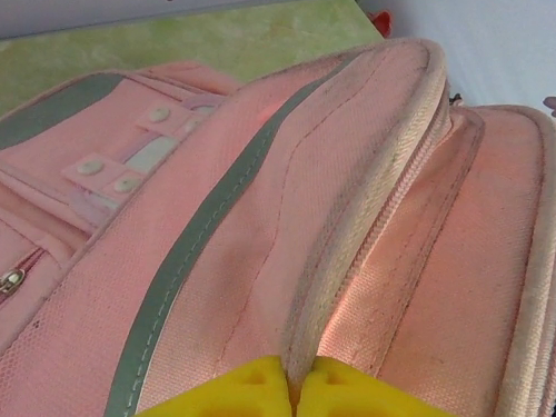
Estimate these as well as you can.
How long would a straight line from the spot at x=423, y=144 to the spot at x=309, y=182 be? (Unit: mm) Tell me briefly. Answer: Straight line: 30 mm.
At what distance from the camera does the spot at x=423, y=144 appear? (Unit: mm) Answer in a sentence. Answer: It's about 108 mm away.
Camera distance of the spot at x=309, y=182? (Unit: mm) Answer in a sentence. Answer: The camera is 115 mm from the spot at x=309, y=182.
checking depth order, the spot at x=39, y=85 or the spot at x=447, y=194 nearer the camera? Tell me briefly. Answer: The spot at x=447, y=194, by the look of it.
